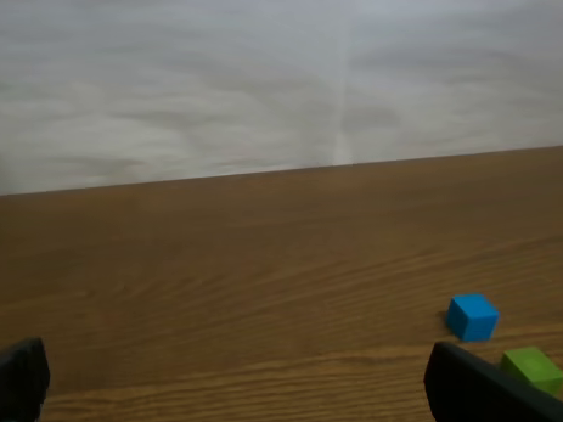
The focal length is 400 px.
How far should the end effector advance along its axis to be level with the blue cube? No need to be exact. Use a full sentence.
Counting only the direction the gripper points, the blue cube is ahead of the jaw tips by 7 inches.

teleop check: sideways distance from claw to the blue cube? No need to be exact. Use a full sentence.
The TCP must translate sideways to align with the blue cube, by 7 inches right.

